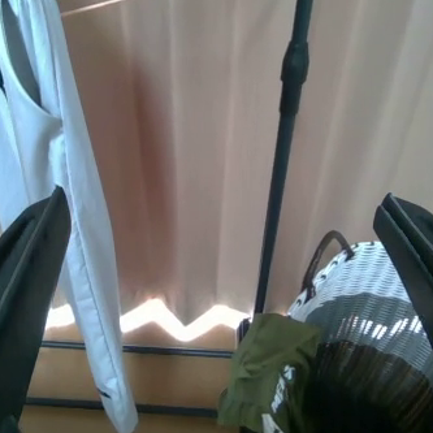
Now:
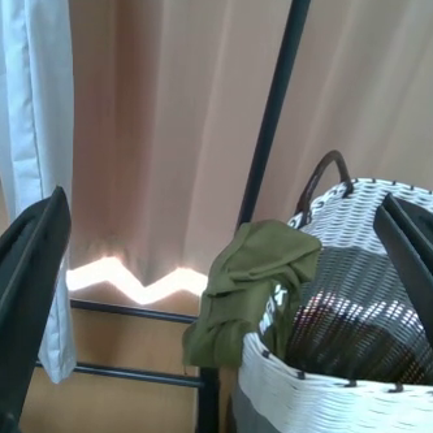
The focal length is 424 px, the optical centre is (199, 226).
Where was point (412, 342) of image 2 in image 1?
[426, 369]
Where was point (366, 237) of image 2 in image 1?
[373, 284]
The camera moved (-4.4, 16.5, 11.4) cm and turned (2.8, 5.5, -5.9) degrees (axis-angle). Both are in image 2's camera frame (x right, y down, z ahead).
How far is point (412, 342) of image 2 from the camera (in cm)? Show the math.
Same point in image 1: (426, 369)
Lens distortion: small
With the camera's turn undone = (426, 369) rotated by (-2.8, -5.5, 5.9) degrees = (364, 406)
Shift in y = 406 - 342 = 64 px
Pixels from centre = 406 - 226 = 180 px
Depth = (focal length * move down - pixels from centre * move ahead) / shift = (424 * 16.5 - 180 * 11.4) / 64 = (6996 - 2052) / 64 = 4944 / 64 = 77.2 cm
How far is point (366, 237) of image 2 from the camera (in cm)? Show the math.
Same point in image 1: (373, 284)
Lens distortion: small
With the camera's turn undone = (373, 284) rotated by (-2.8, -5.5, 5.9) degrees = (321, 318)
Shift in y = 318 - 237 = 81 px
Pixels from centre = 318 - 226 = 92 px
Depth = (focal length * move down - pixels from centre * move ahead) / shift = (424 * 16.5 - 92 * 11.4) / 81 = (6996 - 1048.8) / 81 = 5947.2 / 81 = 73.4 cm
